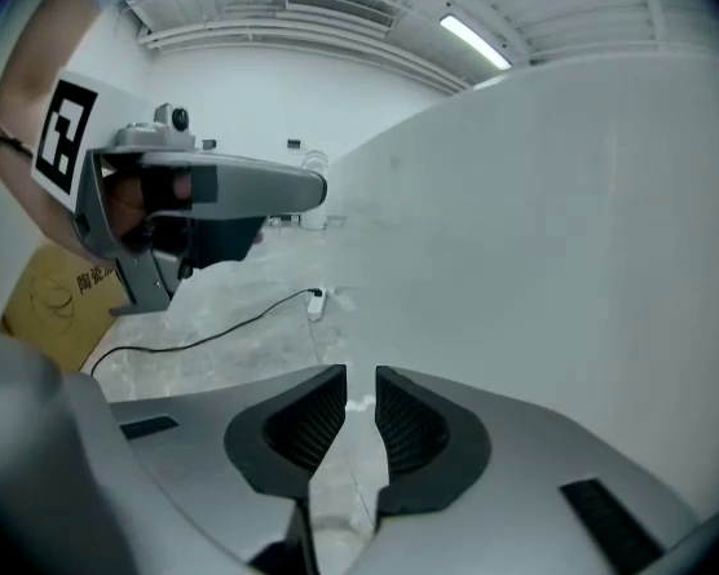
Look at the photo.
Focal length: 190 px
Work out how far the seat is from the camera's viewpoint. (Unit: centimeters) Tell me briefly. I don't see any seat in this image.
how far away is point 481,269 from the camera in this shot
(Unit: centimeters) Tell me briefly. Looks like 20.1 cm.
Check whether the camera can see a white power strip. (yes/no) Yes
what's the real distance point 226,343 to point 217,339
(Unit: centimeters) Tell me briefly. It comes to 4.1 cm.
